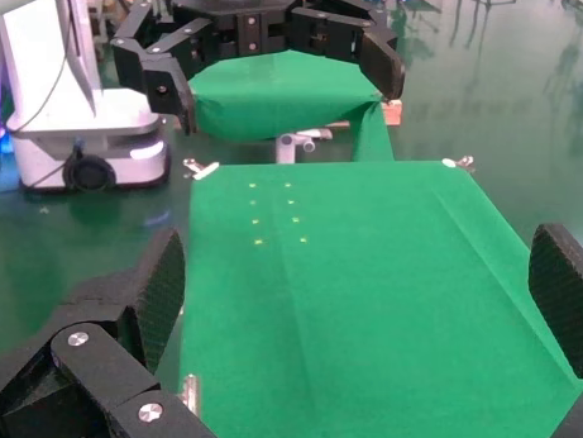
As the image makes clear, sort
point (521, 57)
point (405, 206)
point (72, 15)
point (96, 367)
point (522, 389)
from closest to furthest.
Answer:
point (96, 367) < point (522, 389) < point (405, 206) < point (72, 15) < point (521, 57)

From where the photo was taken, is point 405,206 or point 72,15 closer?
point 405,206

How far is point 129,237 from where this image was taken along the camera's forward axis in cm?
157.2

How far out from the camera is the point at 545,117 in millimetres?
2286

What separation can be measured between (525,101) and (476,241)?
1.79 metres

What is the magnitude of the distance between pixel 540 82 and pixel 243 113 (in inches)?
73.33

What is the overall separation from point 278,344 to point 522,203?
4.329 feet

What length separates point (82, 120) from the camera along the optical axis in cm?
174.6

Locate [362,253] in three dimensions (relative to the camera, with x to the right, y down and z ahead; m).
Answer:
(0.114, 0.056, 0.879)

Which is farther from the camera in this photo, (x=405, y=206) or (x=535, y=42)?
(x=535, y=42)

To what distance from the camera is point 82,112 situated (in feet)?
5.72

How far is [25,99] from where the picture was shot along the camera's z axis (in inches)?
65.70

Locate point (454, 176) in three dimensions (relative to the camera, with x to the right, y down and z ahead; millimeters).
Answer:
(320, -83, 1064)

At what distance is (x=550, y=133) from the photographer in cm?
217.1

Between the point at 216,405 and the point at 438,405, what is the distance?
0.26 meters

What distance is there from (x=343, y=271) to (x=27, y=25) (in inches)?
49.83

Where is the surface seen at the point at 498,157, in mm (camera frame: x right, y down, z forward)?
(776, -229, 2017)

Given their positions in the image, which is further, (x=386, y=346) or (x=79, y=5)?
(x=79, y=5)

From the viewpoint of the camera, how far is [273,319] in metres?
0.77

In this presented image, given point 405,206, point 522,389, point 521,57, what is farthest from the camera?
point 521,57

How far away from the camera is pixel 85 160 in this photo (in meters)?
1.75

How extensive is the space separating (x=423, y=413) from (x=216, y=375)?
0.834 feet

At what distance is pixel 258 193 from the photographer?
103.7cm
